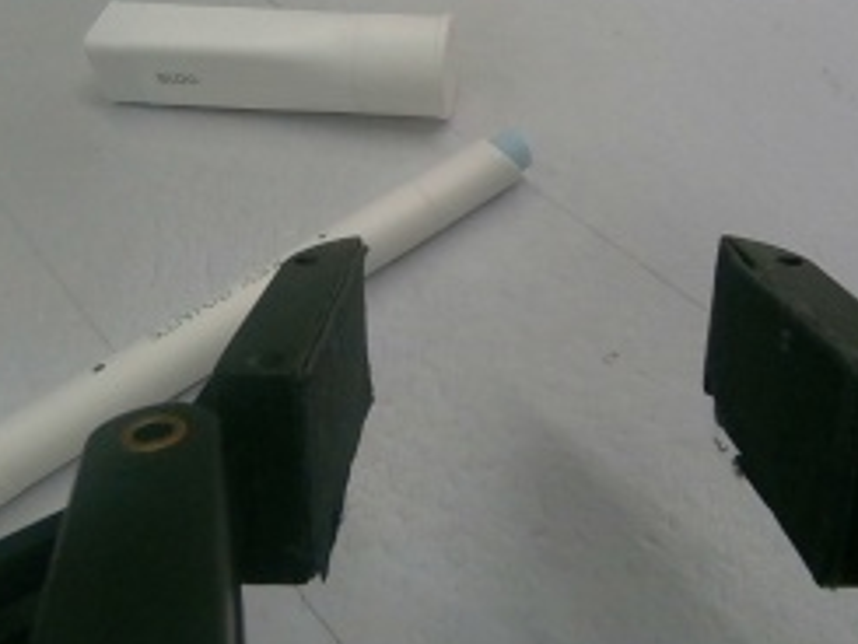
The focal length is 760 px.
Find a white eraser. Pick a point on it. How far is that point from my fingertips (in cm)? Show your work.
Where the fingertips would meet: pixel (531, 298), depth ≈ 11.2 cm
White eraser: pixel (243, 57), depth ≈ 17.8 cm
Forward = object depth − fingertip depth = 17.8 − 11.2 = 6.6 cm
Right of the fingertips ≈ -6.2 cm
Down from the fingertips ≈ -5.3 cm
Straight-line distance = √(forward² + right² + down²) = √(6.6² + (-6.2)² + (-5.3)²) = 10.5 cm
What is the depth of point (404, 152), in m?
0.18
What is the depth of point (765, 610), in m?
0.12
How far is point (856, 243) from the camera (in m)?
0.17
